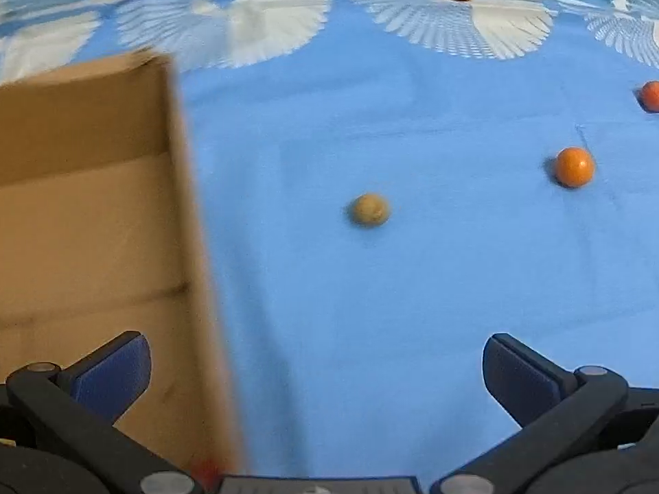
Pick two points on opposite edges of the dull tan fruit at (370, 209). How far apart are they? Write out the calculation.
Physical size ≈ 3.3 cm
Endpoints: (350, 220), (388, 201)
Size in pixels = √((388 − 350)² + (220 − 201)²) = 42 px
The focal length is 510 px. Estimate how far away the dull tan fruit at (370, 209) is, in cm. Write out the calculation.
Depth = focal length × physical size ÷ size in pixels = 510 × 3.3 ÷ 42 = 40.1 cm
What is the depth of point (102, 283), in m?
0.331
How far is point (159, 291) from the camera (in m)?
0.330
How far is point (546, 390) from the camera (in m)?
0.094
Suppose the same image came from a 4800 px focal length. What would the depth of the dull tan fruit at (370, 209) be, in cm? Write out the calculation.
Depth = focal length × physical size ÷ size in pixels = 4800 × 3.3 ÷ 42 = 377.1 cm
